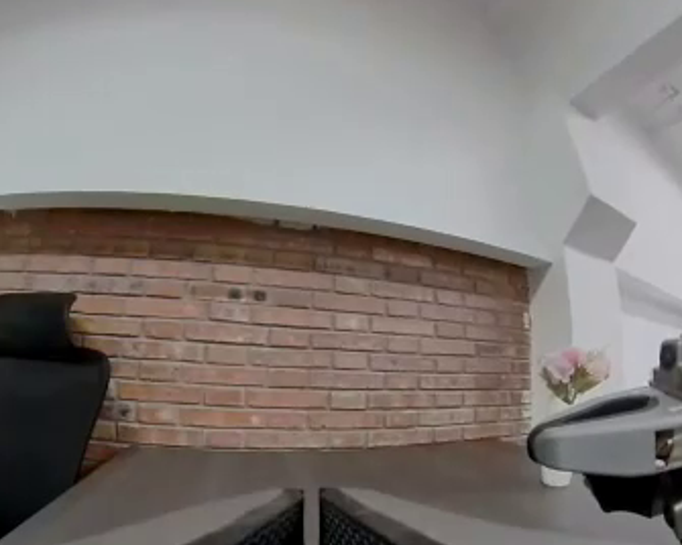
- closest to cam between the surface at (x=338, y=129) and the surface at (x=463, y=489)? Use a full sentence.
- Of the surface at (x=338, y=129) and the surface at (x=463, y=489), the camera is closer to the surface at (x=463, y=489).
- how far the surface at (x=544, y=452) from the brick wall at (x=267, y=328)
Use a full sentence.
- Between the surface at (x=544, y=452) and the brick wall at (x=267, y=328), the distance is 31.4 in.
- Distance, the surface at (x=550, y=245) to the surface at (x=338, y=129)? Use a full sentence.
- The direct distance between the surface at (x=550, y=245) and the surface at (x=338, y=129) works out to 36.8 in.
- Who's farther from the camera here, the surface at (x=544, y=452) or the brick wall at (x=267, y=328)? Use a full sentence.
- Between the surface at (x=544, y=452) and the brick wall at (x=267, y=328), the more distant from the lens is the brick wall at (x=267, y=328).
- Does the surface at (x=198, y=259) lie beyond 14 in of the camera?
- yes
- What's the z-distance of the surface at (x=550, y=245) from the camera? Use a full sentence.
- The range from the camera to the surface at (x=550, y=245) is 45.6 in.
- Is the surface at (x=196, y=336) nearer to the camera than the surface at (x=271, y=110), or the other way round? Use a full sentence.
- Between the surface at (x=271, y=110) and the surface at (x=196, y=336), the lens is nearest to the surface at (x=196, y=336).
